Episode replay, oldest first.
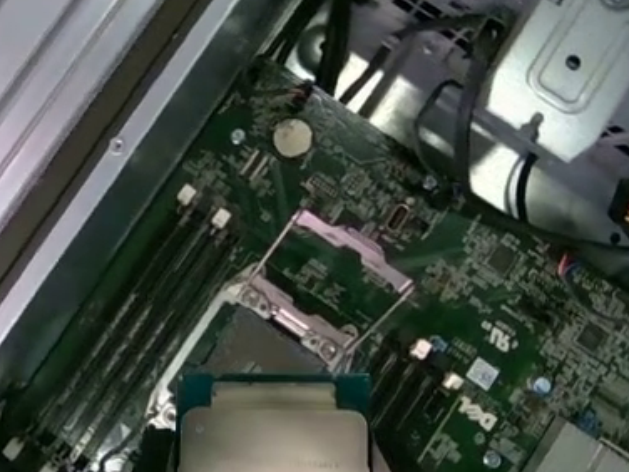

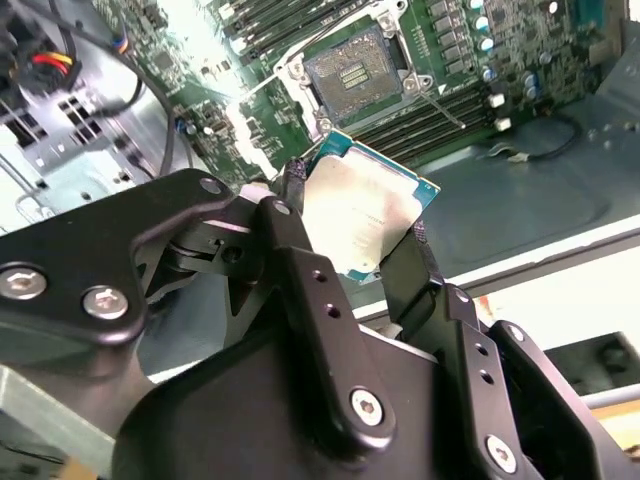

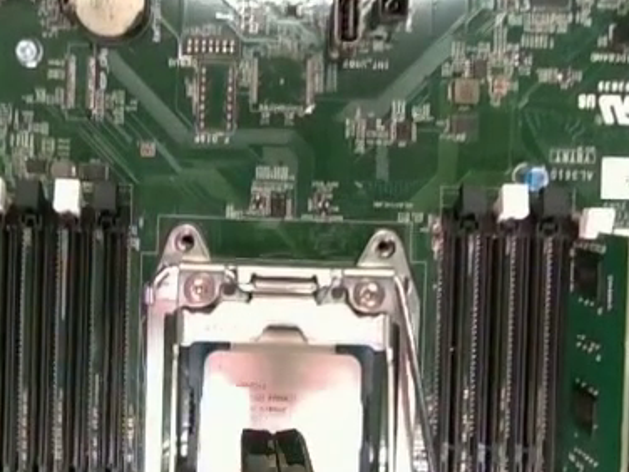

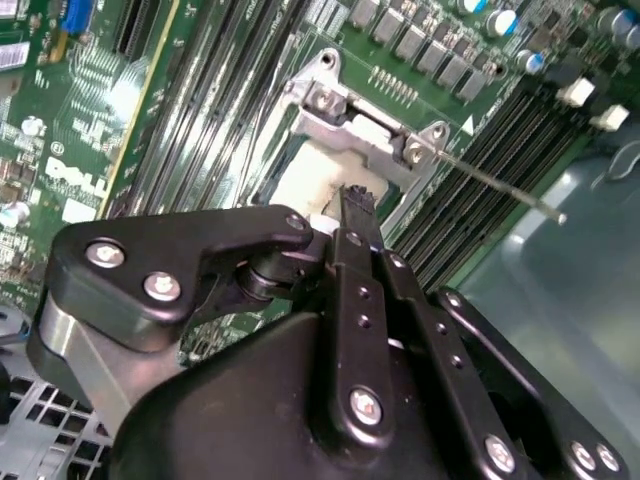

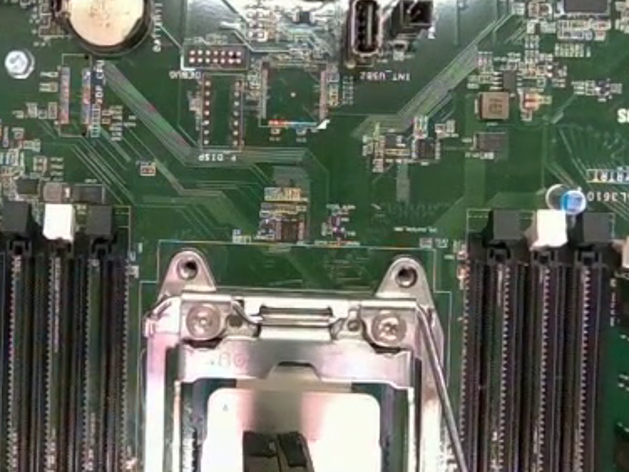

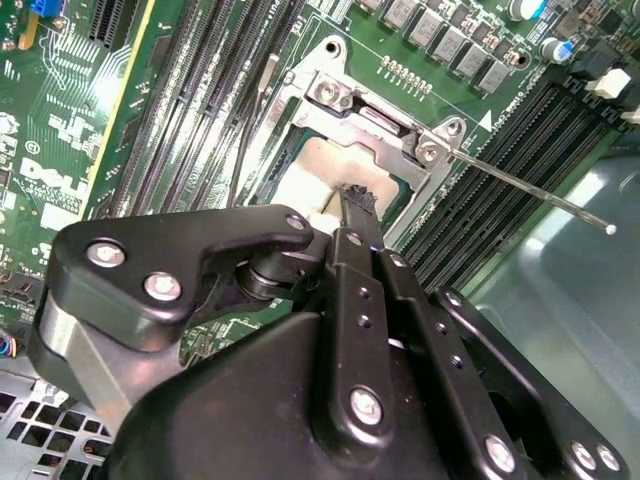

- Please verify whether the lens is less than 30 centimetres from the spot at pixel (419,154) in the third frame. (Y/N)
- Y
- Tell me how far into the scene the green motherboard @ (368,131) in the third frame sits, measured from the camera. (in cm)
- 18.7 centimetres
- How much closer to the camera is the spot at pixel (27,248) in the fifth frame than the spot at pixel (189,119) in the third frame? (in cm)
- 2.7 centimetres
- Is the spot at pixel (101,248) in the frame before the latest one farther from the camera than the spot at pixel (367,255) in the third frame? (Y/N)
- N
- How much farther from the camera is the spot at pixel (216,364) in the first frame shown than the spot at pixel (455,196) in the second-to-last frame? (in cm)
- 15.8 centimetres
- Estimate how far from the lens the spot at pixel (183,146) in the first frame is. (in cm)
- 32.8 centimetres
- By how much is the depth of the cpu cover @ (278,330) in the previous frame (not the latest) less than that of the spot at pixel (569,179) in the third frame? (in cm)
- 2.5 centimetres
